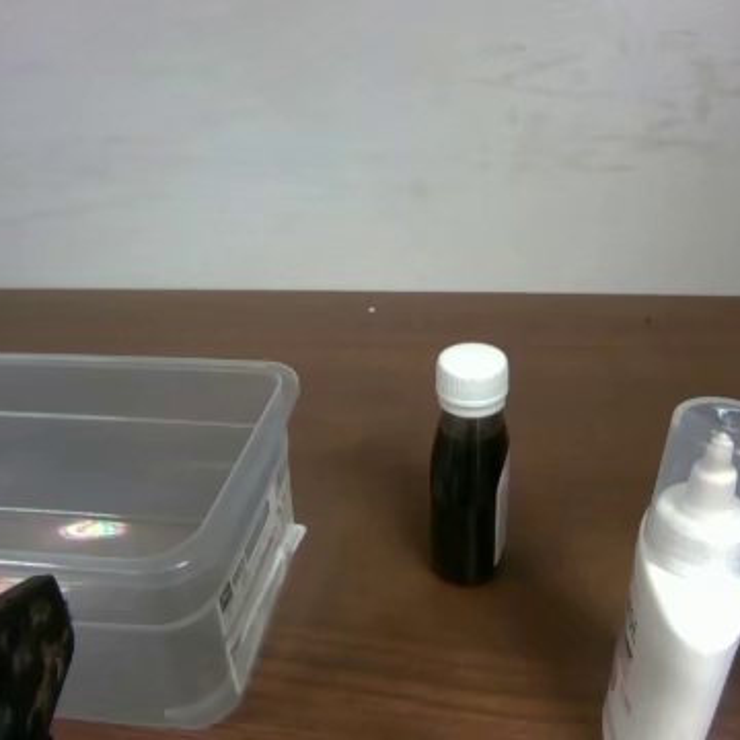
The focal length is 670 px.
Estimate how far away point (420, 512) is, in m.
0.363
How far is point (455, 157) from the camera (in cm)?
57.5
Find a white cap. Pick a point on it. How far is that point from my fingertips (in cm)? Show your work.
Where the fingertips would meet: pixel (387, 612), depth ≈ 9.5 cm
White cap: pixel (473, 379), depth ≈ 27.0 cm
Ahead = object depth - fingertip depth = 27.0 - 9.5 = 17.5 cm
Right of the fingertips ≈ 3.4 cm
Down from the fingertips ≈ -3.0 cm
Total distance = √(ahead² + right² + down²) = √(17.5² + 3.4² + (-3.0)²) = 18.1 cm
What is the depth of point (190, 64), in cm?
56.9
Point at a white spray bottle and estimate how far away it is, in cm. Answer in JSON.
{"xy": [693, 576], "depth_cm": 18.2}
